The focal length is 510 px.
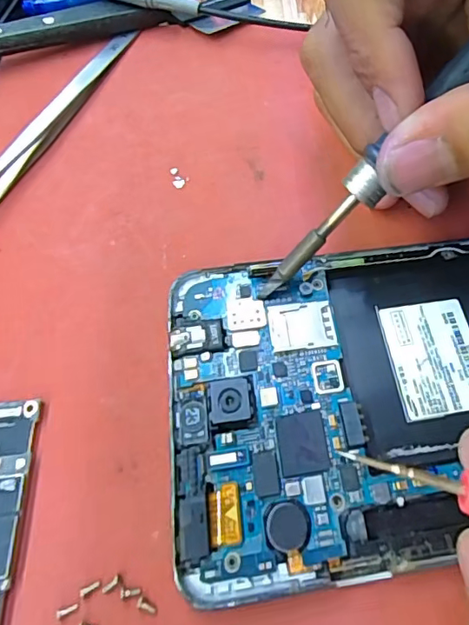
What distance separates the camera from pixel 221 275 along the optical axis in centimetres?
15.9

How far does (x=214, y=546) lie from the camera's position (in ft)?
0.439

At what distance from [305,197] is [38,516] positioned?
113 mm

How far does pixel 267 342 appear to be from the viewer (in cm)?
14.9

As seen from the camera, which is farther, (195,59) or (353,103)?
(195,59)

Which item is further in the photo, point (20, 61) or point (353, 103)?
point (20, 61)

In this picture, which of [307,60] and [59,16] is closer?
[307,60]

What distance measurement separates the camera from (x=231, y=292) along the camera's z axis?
6.07 inches

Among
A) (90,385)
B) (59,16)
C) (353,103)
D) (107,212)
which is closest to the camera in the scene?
(353,103)

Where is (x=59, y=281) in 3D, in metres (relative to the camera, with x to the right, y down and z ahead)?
(-0.053, -0.013, 0.165)

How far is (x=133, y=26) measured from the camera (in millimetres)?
202

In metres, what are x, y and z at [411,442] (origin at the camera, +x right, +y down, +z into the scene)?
(0.046, 0.030, 0.143)

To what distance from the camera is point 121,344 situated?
15.6 centimetres

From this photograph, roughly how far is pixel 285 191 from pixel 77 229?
2.77 inches

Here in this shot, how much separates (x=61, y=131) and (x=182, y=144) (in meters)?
0.045

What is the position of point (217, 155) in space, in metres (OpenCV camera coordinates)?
(-0.006, -0.059, 0.181)

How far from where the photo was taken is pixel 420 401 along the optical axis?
146 mm

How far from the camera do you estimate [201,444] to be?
0.141 meters

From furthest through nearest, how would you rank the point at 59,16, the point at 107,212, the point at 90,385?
1. the point at 59,16
2. the point at 107,212
3. the point at 90,385

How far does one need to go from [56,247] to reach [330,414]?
0.320 ft

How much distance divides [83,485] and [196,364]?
3.7 cm

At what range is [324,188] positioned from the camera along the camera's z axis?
0.571ft
